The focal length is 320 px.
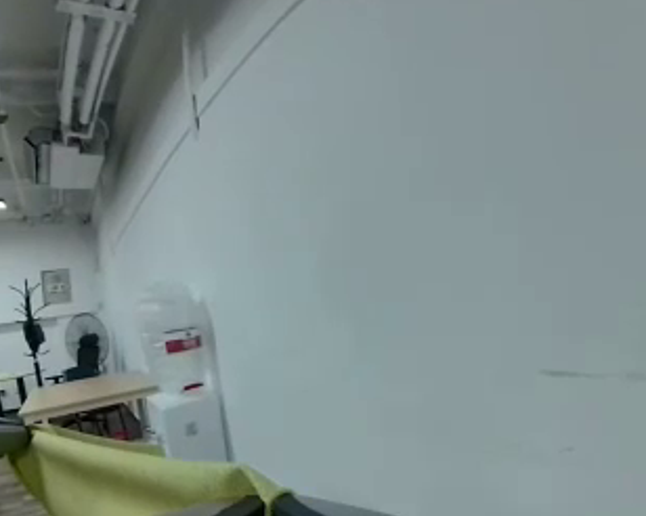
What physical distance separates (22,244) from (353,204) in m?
4.949

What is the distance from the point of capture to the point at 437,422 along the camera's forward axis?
1.903 feet

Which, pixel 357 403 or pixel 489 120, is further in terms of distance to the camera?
pixel 357 403

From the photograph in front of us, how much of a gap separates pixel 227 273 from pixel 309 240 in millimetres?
470

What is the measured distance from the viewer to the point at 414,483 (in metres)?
0.593

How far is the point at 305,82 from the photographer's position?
898 mm

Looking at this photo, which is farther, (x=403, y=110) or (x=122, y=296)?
(x=122, y=296)

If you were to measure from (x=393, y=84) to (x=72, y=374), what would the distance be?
3.380 m

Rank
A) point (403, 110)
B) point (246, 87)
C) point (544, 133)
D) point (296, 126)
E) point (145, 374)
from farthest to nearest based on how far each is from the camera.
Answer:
point (145, 374) → point (246, 87) → point (296, 126) → point (403, 110) → point (544, 133)

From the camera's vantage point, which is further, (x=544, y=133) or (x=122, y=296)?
(x=122, y=296)

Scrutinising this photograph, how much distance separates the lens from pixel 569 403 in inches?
16.57

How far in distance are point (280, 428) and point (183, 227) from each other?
1.086m

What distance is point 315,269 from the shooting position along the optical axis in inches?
33.83

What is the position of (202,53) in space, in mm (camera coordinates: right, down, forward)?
(-549, -1029, 1425)

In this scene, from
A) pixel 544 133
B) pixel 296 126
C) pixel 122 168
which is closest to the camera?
pixel 544 133

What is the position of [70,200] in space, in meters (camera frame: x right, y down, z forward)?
(-3.288, -0.937, 3.527)

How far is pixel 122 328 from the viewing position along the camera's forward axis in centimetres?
287.8

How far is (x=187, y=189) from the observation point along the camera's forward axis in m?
1.477

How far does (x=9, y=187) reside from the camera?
9.121 feet

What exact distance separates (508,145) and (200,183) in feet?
3.979

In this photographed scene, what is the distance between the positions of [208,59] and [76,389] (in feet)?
7.485

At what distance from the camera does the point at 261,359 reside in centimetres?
103.4

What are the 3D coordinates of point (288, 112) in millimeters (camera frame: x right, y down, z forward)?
(-96, -442, 950)
